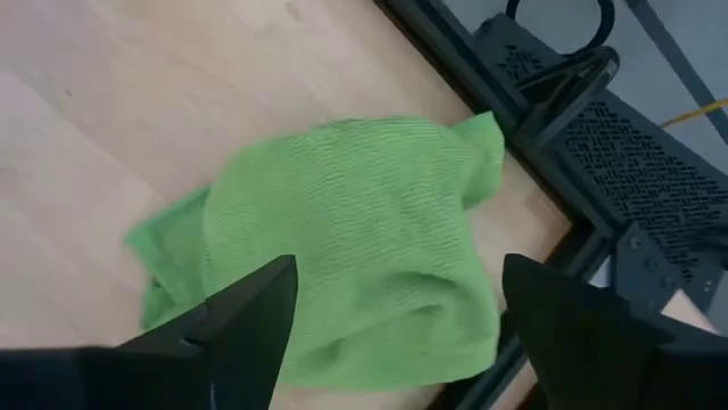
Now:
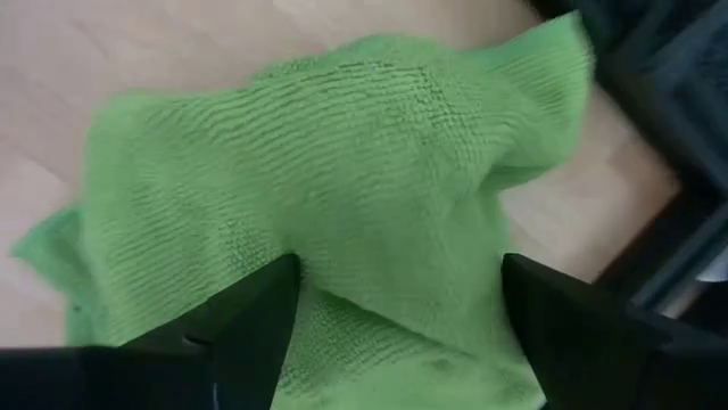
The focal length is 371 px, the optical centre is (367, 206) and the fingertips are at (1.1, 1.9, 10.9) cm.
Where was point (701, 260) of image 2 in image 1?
[586, 272]
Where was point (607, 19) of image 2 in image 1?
[510, 114]
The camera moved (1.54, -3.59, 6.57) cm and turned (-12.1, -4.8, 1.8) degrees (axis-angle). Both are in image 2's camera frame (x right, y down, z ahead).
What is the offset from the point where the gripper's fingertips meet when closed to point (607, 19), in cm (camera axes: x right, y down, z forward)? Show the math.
In image 1: (510, 114)
Lens distortion: small
Corrected for the turn = (510, 114) rotated by (12.1, 4.8, -1.8) degrees = (556, 13)
Shift in x = 556 − 607 = -51 px
Pixels from centre = 556 − 367 = 189 px
Depth = (focal length × move right − pixels from centre × move ahead) ÷ shift = (371 × 1.54 − 189 × 6.57) ÷ (-51) = (571.34 − 1241.73) ÷ (-51) = -670.39 ÷ (-51) = 13.1 cm
Right of the camera ≈ 8.6 cm
Down from the camera ≈ -6.7 cm
Offset = (right, down, depth) − fingertips = (8.6, -6.7, 13.1) − (1.1, 1.9, 10.9) = (7.5, -8.6, 2.2) cm
Between the fingers? no
